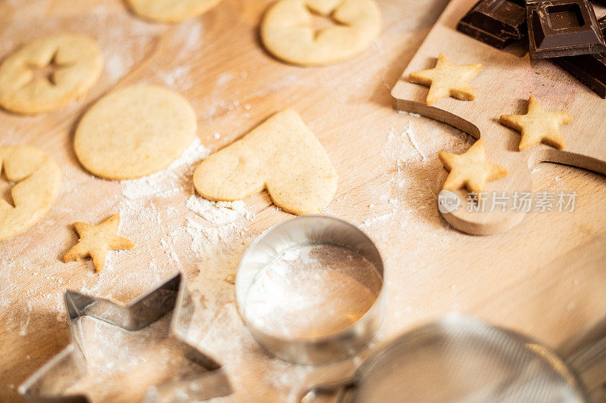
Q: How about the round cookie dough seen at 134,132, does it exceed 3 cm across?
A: Yep
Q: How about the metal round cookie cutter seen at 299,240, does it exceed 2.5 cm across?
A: Yep
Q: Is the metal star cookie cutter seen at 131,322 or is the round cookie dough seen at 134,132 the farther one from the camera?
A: The round cookie dough is farther.
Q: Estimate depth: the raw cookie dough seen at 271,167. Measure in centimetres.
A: Roughly 34.6 cm.
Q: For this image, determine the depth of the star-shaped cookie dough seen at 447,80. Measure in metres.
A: 0.354 m.
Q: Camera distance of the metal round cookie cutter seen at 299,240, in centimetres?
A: Roughly 32.3 cm.
